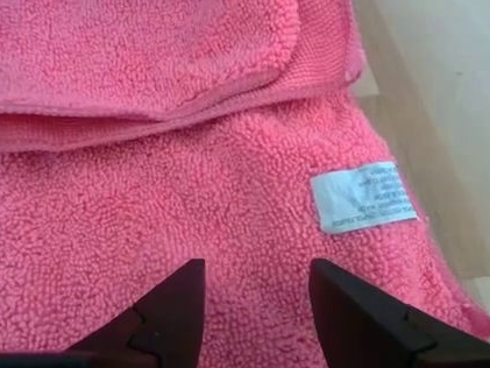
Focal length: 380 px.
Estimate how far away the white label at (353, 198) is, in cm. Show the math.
Real size ≈ 2.8 cm
Edge pixels: (315, 206), (404, 188)
Size in pixels = √((404 − 315)² + (206 − 188)²) = 91 px
Distance = focal length × real size / size in pixels = 380 × 2.8 / 91 = 11.7 cm
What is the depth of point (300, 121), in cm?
12.9
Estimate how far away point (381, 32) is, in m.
0.166
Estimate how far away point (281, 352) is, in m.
0.104
